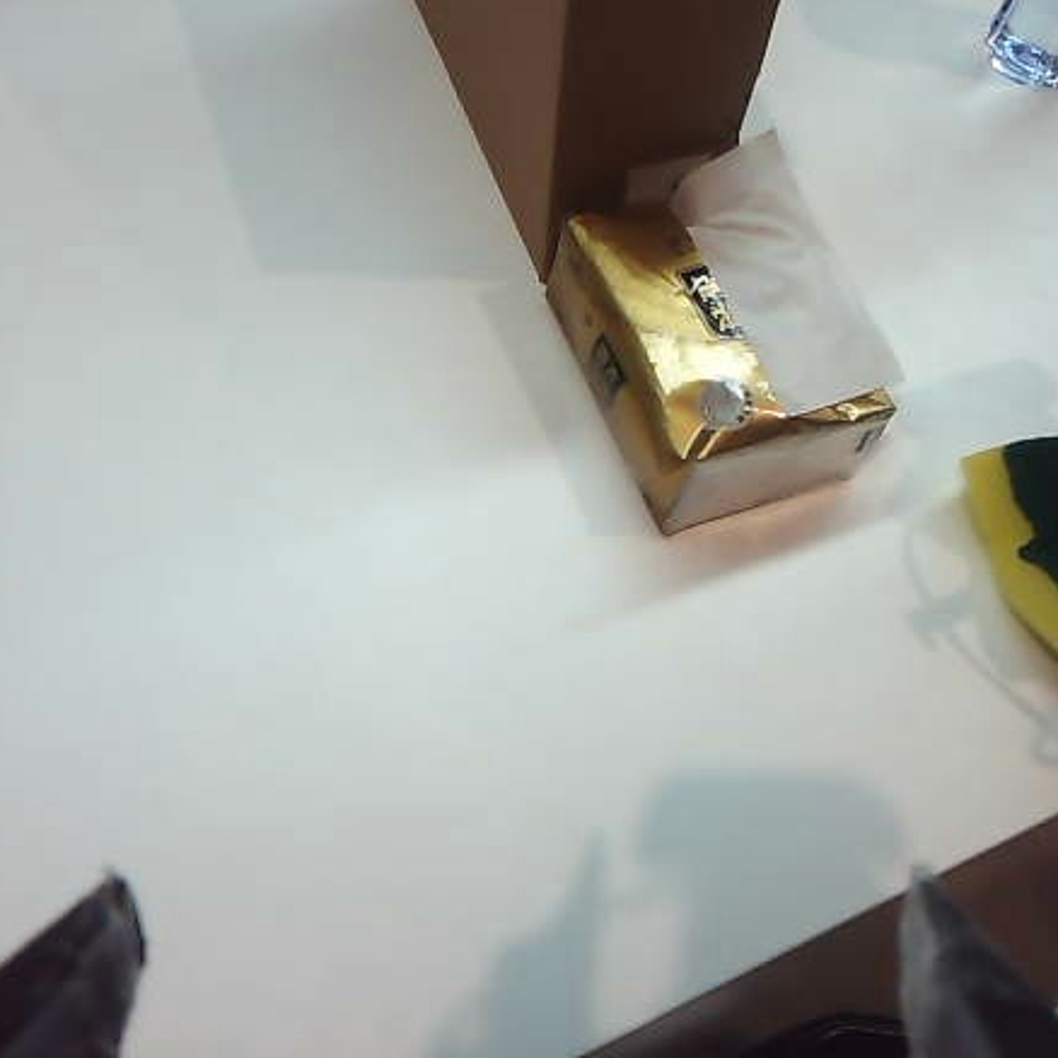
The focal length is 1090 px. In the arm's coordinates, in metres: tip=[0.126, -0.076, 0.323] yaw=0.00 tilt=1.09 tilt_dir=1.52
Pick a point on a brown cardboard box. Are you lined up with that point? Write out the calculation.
Brown cardboard box: at (600, 25)
Where the gripper would land if it went straight down: below the picture
Error right in the picture ≈ 0.012 m
Error up in the picture ≈ 0.344 m
Picture right, in the arm's axes = (cos(yaw), sin(yaw)) = (cos(0.00), sin(0.00)) = (1.000, 0.000)
Picture up, in the arm's axes = (-sin(yaw), cos(yaw)) = (0.000, 1.000)
Move = error right * picture right + error up * picture up = 0.012 * (1.000, 0.000) + 0.344 * (0.000, 1.000) = (0.012, 0.344) m
Goal = tip + move = (0.126, -0.076) + (0.012, 0.344) = (0.138, 0.268) m
Length of the move = sqrt(0.012^2 + 0.344^2) = 0.344 m
Lined up (within 0.02 m)? 0.344 >= 0.02, so no
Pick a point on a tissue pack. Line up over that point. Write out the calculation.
Tissue pack: at (713, 448)
Where the gripper would land if it went straight down: below the picture
Error right in the picture ≈ 0.069 m
Error up in the picture ≈ 0.229 m
Picture right, in the arm's axes = (cos(yaw), sin(yaw)) = (cos(0.00), sin(0.00)) = (1.000, 0.000)
Picture up, in the arm's axes = (-sin(yaw), cos(yaw)) = (0.000, 1.000)
Move = error right * picture right + error up * picture up = 0.069 * (1.000, 0.000) + 0.229 * (0.000, 1.000) = (0.069, 0.229) m
Goal = tip + move = (0.126, -0.076) + (0.069, 0.229) = (0.195, 0.153) m
Length of the move = sqrt(0.069^2 + 0.229^2) = 0.239 m
Already lined up (within 0.02 m)? 0.239 >= 0.02, so no
